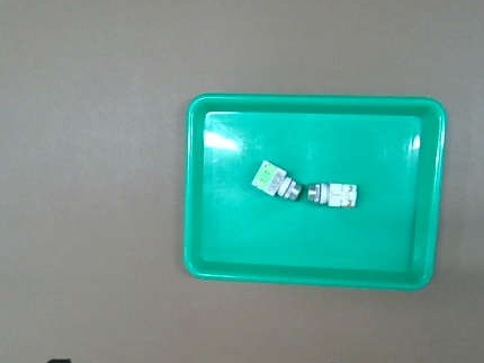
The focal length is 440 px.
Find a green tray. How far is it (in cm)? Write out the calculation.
Position in the image: (315, 254)
Edge pixels: (185, 186), (440, 194)
Apparent size = √((440 - 185)² + (194 - 186)²) = 255 px
Physical size ≈ 34.0 cm
Distance from the camera = focal length × physical size / apparent size = 440 × 34.0 / 255 = 58.7 cm
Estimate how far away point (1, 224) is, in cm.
65.7
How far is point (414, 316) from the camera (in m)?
0.612
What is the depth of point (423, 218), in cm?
58.1
